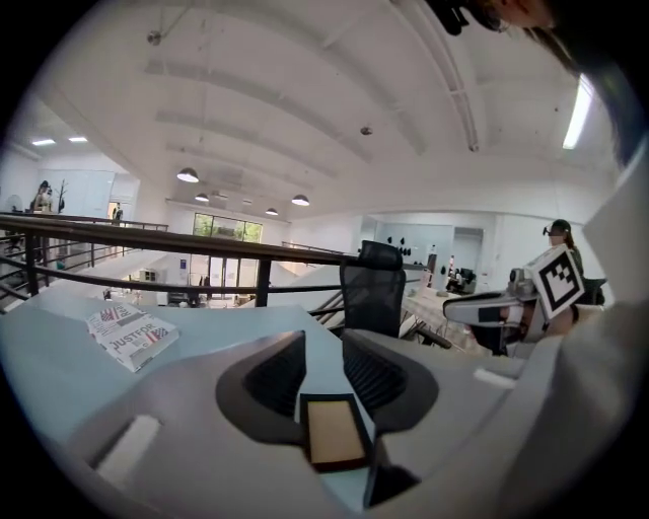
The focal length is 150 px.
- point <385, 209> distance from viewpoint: 3.50 metres
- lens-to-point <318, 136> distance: 2.97 metres
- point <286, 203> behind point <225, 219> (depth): 0.98 metres
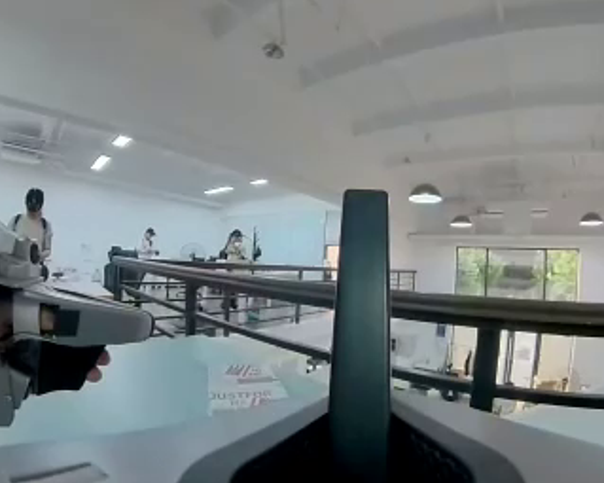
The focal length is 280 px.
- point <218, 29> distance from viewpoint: 2.70 metres
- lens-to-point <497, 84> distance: 2.90 metres
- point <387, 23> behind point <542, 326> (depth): 2.12 metres
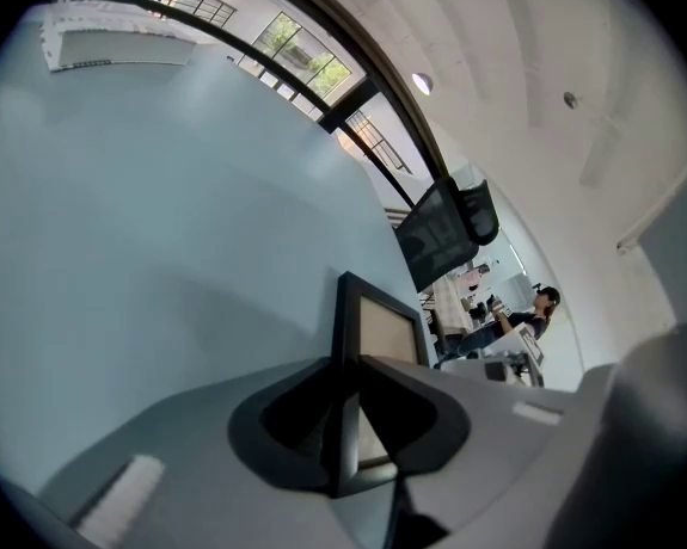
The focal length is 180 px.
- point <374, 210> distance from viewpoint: 0.36 metres
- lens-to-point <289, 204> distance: 0.15 metres
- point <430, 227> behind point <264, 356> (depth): 0.65 metres
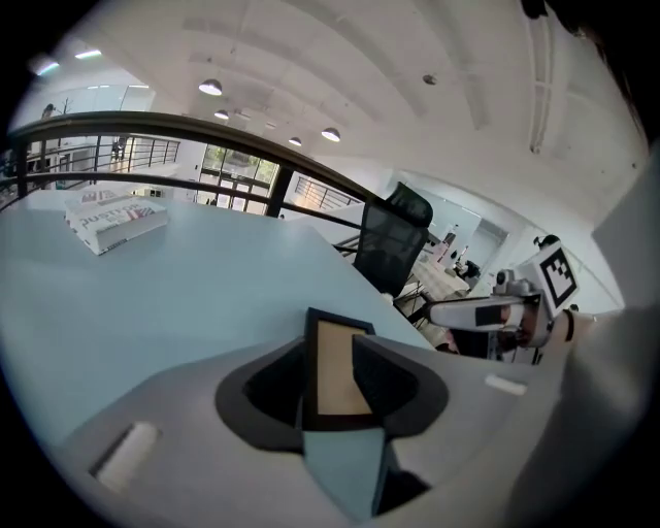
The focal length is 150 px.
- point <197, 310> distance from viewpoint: 0.14 metres
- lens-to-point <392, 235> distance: 0.85 metres
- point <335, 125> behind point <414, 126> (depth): 1.40 metres
